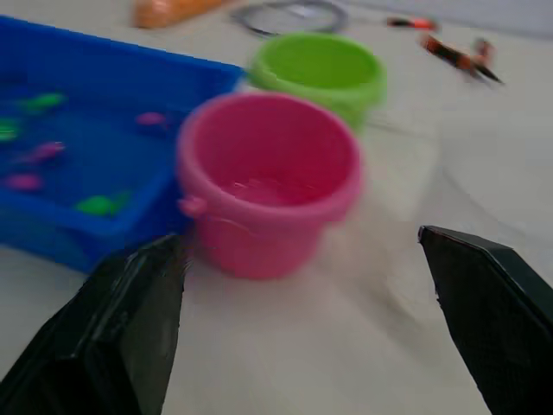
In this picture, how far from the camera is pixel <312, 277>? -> 24 centimetres
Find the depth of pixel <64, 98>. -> 35 centimetres
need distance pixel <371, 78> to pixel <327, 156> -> 12 centimetres
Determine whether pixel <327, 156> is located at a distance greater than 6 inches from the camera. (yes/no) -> yes
